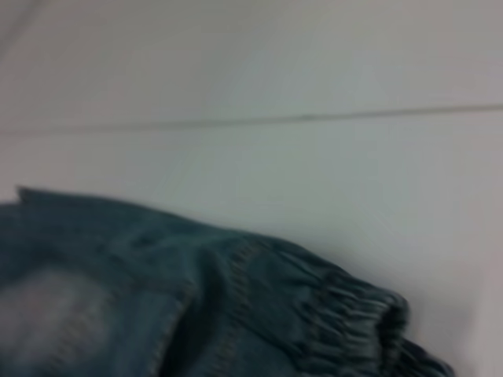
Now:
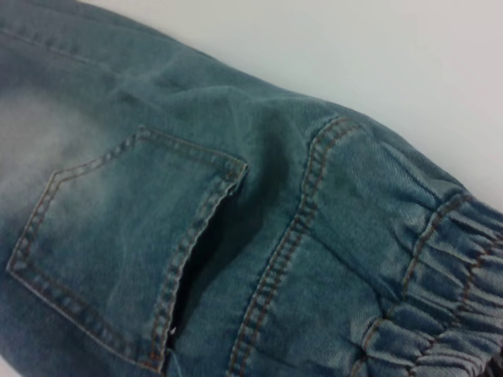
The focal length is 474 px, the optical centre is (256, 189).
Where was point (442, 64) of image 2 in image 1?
[335, 190]
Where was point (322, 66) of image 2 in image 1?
[257, 208]
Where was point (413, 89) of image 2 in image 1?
[318, 211]
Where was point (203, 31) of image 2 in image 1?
[174, 201]
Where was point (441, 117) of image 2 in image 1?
[339, 228]
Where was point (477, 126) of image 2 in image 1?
[364, 229]
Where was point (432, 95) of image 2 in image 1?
[332, 213]
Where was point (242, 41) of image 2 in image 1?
[201, 202]
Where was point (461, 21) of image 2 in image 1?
[344, 156]
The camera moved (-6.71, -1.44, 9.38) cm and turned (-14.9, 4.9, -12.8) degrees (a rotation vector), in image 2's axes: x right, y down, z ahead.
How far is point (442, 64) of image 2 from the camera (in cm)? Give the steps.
Match in image 1: (335, 190)
Lens distortion: small
Without the rotation = (335, 190) rotated by (14.9, -4.9, 12.8) degrees = (307, 79)
Parallax in x = 307 − 442 = -135 px
Pixels from centre = 307 − 256 = 51 px
Depth = (focal length × move right − pixels from centre × move ahead) ÷ parallax = (474 × (-6.71) − 51 × 9.38) ÷ (-135) = (-3180.54 − 478.38) ÷ (-135) = -3658.92 ÷ (-135) = 27.1 cm
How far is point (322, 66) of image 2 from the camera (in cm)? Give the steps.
Match in image 1: (257, 208)
Lens distortion: small
Without the rotation = (257, 208) rotated by (14.9, -4.9, 12.8) degrees = (226, 79)
Parallax in x = 226 − 322 = -96 px
Pixels from centre = 226 − 256 = -30 px
Depth = (focal length × move right − pixels from centre × move ahead) ÷ parallax = (474 × (-6.71) − (-30) × 9.38) ÷ (-96) = (-3180.54 − (-281.4)) ÷ (-96) = -2899.14 ÷ (-96) = 30.2 cm
